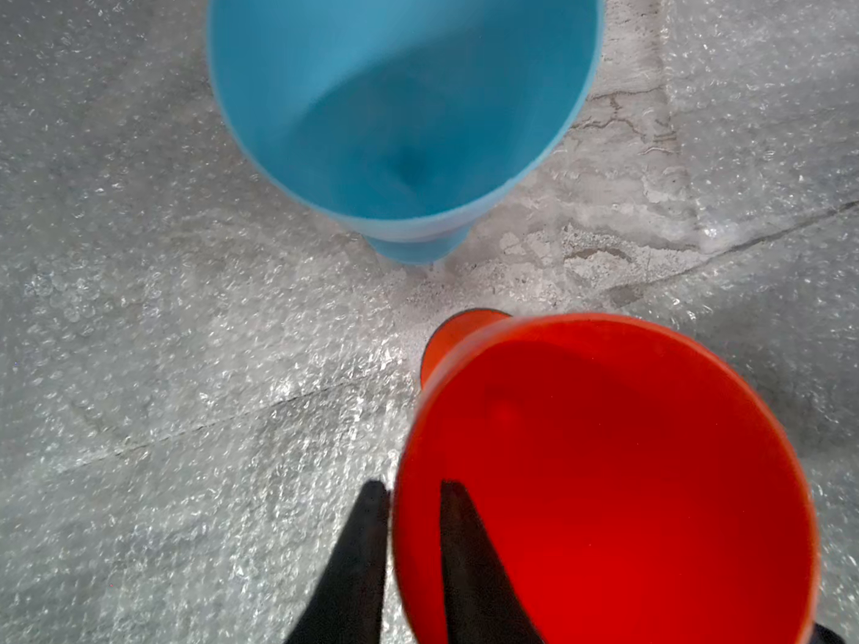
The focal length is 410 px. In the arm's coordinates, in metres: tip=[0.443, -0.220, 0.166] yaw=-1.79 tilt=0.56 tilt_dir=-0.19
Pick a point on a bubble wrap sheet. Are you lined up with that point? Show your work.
Bubble wrap sheet: pixel (130, 351)
Spot straight below the gripper: (419, 514)
Gap right in the picture: about -0.181 m
Gap up in the picture: about 0.027 m
Picture right, in the arm's axes = (cos(yaw), sin(yaw)) = (cos(-1.79), sin(-1.79)) = (-0.217, -0.976)
Picture up, in the arm's axes = (-sin(yaw), cos(yaw)) = (0.976, -0.217)
Move = gap right * picture right + gap up * picture up = -0.181 * (-0.217, -0.976) + 0.027 * (0.976, -0.217) = (0.066, 0.171) m
Goal = tip + move = (0.443, -0.220) + (0.066, 0.171) = (0.509, -0.049) m
Distance to move = sqrt(0.066^2 + 0.171^2) = 0.183 m
Lined up (within 0.02 m)? 0.183 >= 0.02, so no
